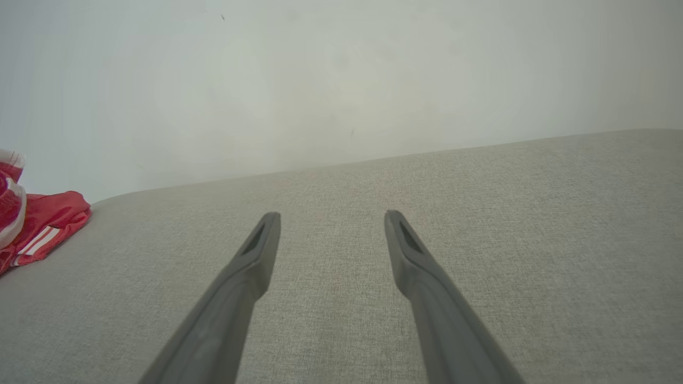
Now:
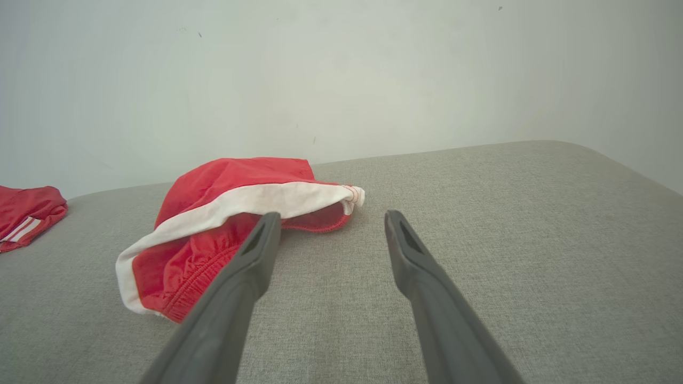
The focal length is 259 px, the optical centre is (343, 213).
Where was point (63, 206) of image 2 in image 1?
[85, 212]
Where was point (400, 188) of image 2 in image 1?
[478, 197]
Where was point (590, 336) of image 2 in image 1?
out of view
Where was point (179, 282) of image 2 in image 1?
hidden
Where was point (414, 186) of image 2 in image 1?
[498, 196]
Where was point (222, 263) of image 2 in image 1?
hidden
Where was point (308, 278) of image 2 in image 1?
[360, 344]
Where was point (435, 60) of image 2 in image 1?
[505, 27]
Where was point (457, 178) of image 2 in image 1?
[557, 184]
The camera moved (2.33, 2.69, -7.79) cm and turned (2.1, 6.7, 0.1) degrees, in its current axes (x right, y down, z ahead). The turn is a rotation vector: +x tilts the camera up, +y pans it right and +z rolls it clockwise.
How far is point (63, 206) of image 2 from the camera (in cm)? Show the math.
Match in image 1: (85, 212)
Lens distortion: too large to triangulate
Estimated depth ≈ 45.9 cm
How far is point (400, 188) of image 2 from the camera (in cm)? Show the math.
Match in image 1: (478, 197)
Lens distortion: small
With the camera's turn undone = (478, 197) rotated by (-2.1, -6.7, -0.1) degrees = (441, 207)
Parallax in x = 441 - 400 = 41 px
Pixels from centre = 441 - 343 = 98 px
Depth = (focal length × move right - pixels from centre × move ahead) / parallax = (259 × 2.33 - 98 × (-7.79)) / 41 = (603.47 - (-763.42)) / 41 = 1366.89 / 41 = 33.3 cm
